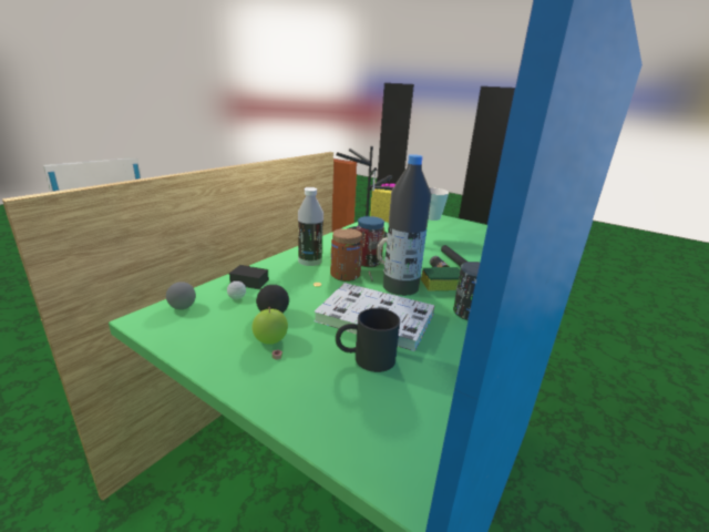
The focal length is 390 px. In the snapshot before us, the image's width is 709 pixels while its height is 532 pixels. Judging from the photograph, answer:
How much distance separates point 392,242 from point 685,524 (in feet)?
4.661

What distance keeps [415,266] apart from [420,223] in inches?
4.06

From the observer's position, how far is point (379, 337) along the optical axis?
631mm

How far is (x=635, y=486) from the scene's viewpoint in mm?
1415

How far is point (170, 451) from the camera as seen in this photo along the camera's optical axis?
1442 mm

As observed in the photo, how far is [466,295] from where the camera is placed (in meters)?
0.803

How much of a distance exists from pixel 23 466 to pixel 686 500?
2319 millimetres

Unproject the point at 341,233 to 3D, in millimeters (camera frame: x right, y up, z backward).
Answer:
(-31, 79, -942)

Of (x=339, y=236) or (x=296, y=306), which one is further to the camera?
(x=339, y=236)

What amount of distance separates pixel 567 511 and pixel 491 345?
4.668 feet

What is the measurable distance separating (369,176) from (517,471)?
119.9 cm

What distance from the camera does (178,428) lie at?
1.446 meters

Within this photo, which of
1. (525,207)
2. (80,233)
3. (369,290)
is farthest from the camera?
(80,233)

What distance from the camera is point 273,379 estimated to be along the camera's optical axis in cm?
63.1

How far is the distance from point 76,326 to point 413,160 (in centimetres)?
97.8

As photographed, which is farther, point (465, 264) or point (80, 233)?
point (80, 233)

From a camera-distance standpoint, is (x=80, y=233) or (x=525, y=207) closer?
(x=525, y=207)

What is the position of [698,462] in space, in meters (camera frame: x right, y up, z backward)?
(1.338, -0.765, -1.522)

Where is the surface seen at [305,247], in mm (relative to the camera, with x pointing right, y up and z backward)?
(-128, 47, -1014)

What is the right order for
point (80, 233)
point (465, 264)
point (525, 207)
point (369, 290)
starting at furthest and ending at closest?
point (80, 233)
point (369, 290)
point (465, 264)
point (525, 207)

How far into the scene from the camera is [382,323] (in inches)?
27.52

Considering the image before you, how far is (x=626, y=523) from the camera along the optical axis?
128.6 centimetres

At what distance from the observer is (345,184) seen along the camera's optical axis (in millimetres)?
2808
